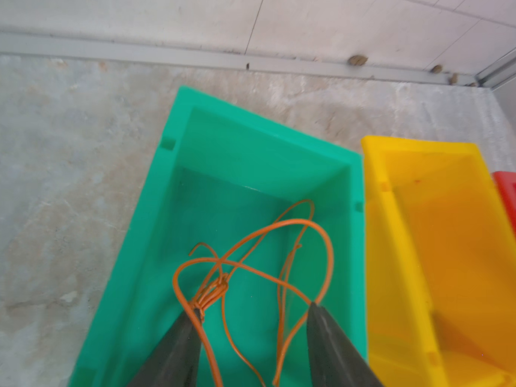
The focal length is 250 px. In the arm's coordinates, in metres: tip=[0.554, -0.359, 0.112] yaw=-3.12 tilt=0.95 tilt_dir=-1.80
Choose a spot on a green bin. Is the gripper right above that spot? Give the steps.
Green bin: pixel (256, 154)
Spot straight below the gripper: (212, 309)
Gap right in the image ~ 0.013 m
Gap up in the image ~ 0.087 m
Image right, in the arm's axes = (cos(yaw), sin(yaw)) = (cos(-3.12), sin(-3.12)) = (-1.000, -0.022)
Image up, in the arm's axes = (-sin(yaw), cos(yaw)) = (0.022, -1.000)
Move = gap right * image right + gap up * image up = 0.013 * (-1.000, -0.022) + 0.087 * (0.022, -1.000) = (-0.011, -0.087) m
New position = tip + move = (0.554, -0.359) + (-0.011, -0.087) = (0.543, -0.446) m
Distance to move = sqrt((-0.011)**2 + (-0.087)**2) = 0.088 m
Lined up (within 0.02 m)? 0.088 >= 0.02, so no
